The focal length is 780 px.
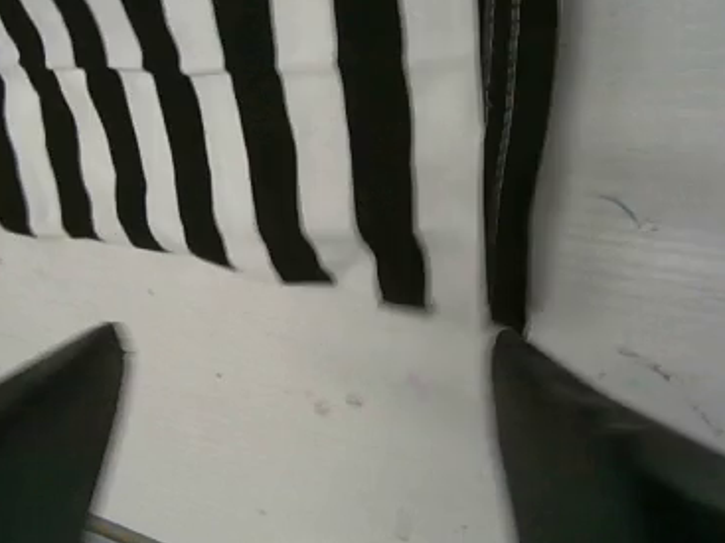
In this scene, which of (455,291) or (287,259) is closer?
(455,291)

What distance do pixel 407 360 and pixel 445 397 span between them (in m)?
0.017

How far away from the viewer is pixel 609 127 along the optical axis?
7.94 inches

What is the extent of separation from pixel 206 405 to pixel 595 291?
0.170m

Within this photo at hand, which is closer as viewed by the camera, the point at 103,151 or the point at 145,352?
the point at 103,151

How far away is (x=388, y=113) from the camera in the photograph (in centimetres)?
23.0

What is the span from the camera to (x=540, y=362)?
12.2 cm

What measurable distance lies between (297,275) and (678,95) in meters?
0.135

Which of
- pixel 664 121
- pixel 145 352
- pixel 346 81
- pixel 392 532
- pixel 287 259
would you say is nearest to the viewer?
pixel 664 121

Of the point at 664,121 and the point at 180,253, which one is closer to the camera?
the point at 664,121

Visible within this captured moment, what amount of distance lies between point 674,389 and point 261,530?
0.187 metres

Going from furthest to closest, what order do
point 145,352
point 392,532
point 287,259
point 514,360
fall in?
point 145,352 > point 392,532 > point 287,259 > point 514,360

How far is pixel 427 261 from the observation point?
0.242 metres

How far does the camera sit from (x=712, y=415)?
215 mm

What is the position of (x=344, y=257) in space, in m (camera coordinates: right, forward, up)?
(-0.006, 0.257, 0.005)

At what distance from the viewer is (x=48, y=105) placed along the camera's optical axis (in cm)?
30.1

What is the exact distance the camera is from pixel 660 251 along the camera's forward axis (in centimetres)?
20.6

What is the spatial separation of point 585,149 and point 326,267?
0.096 metres

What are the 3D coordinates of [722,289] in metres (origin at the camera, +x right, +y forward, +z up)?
(0.093, 0.202, -0.005)

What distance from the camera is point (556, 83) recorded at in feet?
0.669

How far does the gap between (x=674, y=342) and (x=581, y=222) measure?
0.136 feet

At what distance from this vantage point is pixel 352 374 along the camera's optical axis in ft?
0.895

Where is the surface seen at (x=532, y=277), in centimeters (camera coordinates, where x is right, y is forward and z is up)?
(4.9, 22.7, -0.2)
